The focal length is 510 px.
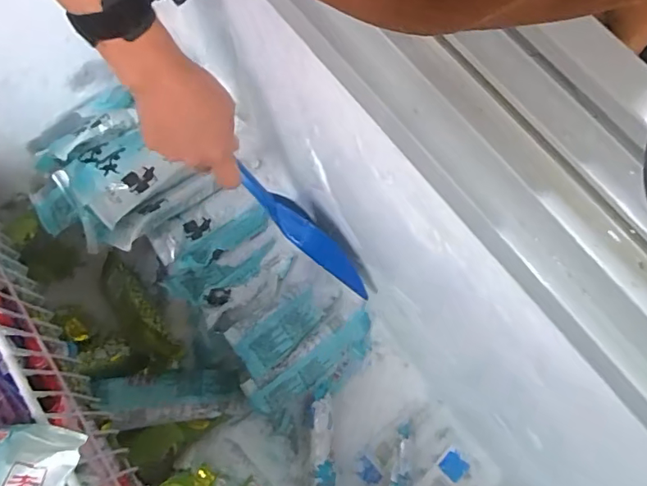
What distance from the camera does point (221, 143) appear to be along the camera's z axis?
458 millimetres

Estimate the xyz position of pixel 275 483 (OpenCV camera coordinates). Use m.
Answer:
(-0.057, 0.286, 0.604)

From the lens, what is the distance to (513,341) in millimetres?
351

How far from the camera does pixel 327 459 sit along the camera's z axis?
1.963 feet

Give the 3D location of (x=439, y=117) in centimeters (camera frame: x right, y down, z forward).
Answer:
(6.7, -7.2, 29.6)

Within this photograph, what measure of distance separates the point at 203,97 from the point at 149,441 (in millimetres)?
392

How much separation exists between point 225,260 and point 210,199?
7.6 cm

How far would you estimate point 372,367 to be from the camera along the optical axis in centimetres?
67.3

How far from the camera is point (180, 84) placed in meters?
0.418

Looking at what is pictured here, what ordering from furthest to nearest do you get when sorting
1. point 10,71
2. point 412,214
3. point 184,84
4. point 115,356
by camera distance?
point 115,356, point 10,71, point 184,84, point 412,214

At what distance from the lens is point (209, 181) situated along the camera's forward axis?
58.7 cm

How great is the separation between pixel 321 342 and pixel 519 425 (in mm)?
244

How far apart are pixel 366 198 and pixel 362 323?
0.274 metres

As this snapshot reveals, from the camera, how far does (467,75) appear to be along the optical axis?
0.279 meters

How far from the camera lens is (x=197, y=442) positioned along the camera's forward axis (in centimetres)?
59.5

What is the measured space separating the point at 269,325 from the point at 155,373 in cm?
14.3

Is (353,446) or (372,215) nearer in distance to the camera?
(372,215)

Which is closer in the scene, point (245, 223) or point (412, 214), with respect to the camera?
point (412, 214)

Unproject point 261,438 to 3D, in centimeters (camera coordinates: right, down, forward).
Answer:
(-7.5, 23.7, 61.6)

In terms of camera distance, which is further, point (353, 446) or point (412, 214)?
point (353, 446)

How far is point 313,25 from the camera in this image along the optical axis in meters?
0.319

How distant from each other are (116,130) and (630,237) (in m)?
0.524

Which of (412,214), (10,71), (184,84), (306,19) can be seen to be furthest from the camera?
(10,71)
